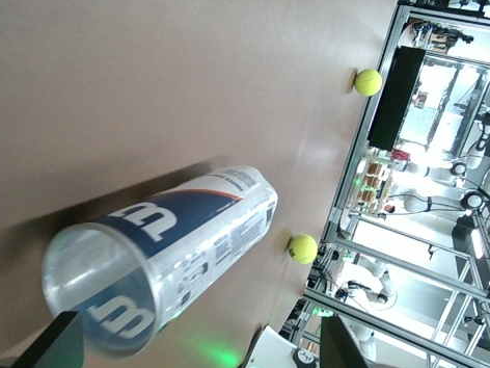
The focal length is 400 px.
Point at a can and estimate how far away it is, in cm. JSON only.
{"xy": [131, 268], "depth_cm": 21.8}
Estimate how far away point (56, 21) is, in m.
0.179
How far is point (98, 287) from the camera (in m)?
0.226
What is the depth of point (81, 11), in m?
0.189
